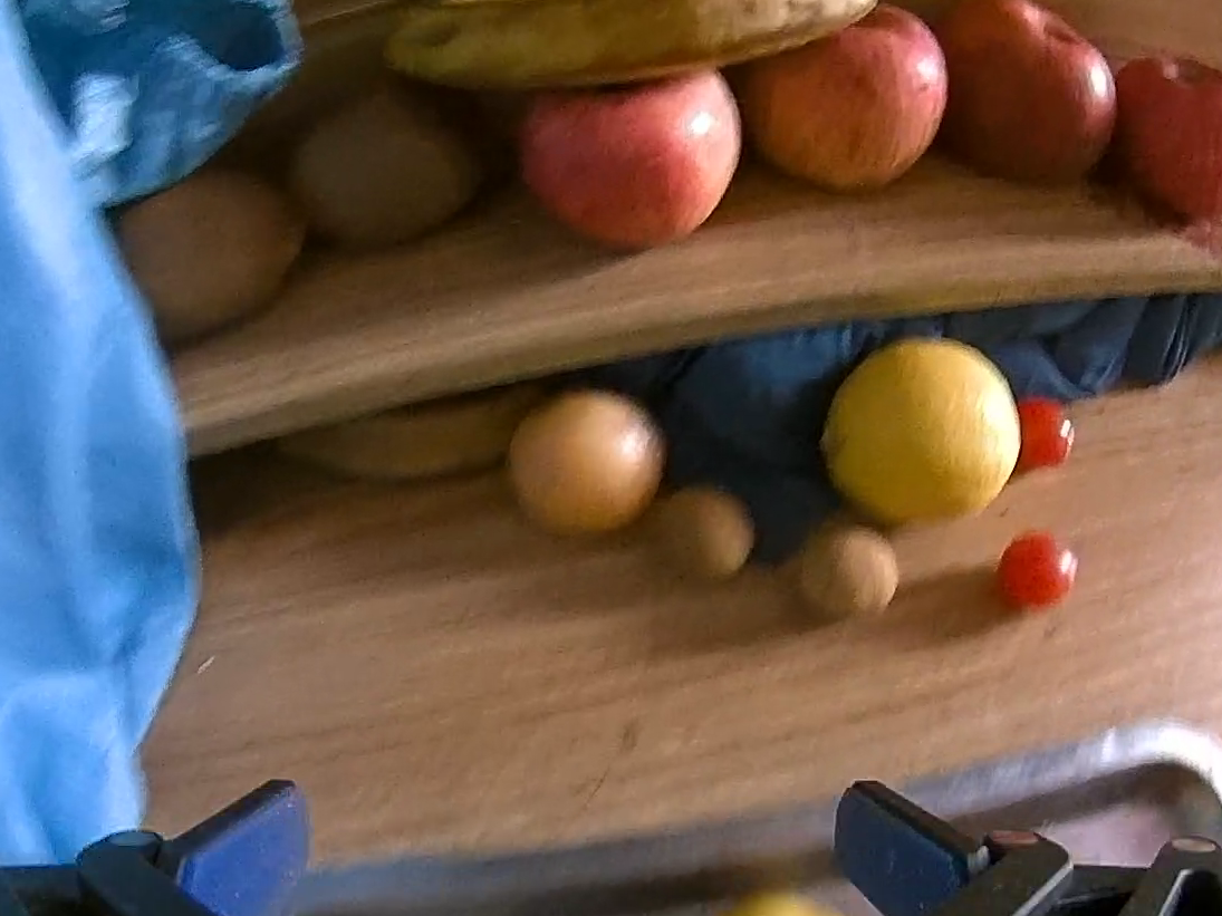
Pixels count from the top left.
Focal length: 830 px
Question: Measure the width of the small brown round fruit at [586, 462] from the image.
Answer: About 4.6 cm.

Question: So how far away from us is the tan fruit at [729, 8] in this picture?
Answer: 15.8 cm from the camera.

